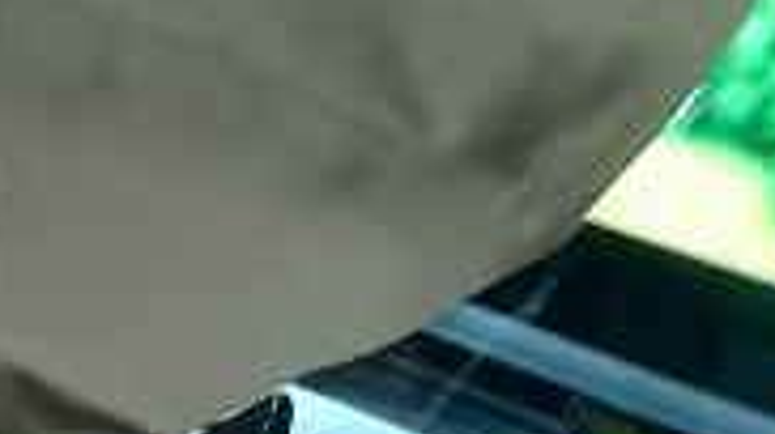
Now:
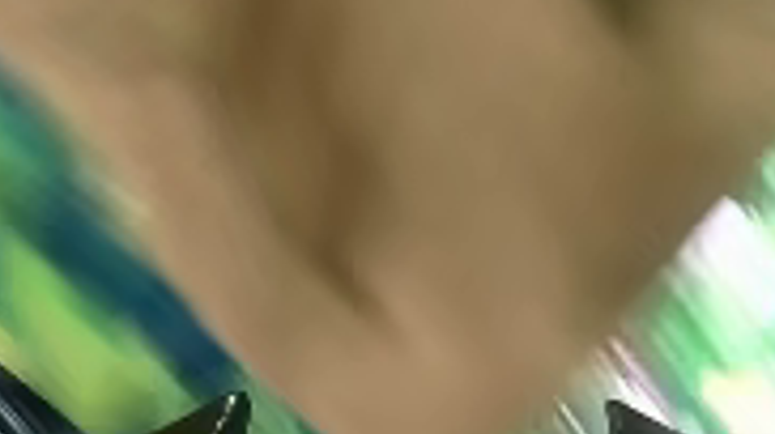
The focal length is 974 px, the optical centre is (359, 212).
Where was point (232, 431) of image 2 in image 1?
on the gripper
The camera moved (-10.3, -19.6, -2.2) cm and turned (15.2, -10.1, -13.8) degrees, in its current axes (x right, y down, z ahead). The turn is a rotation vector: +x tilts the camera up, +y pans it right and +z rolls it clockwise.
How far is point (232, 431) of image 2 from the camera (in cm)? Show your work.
Same point in image 1: it moves with the camera, so can't triangulate
Estimated depth ≈ 18.3 cm
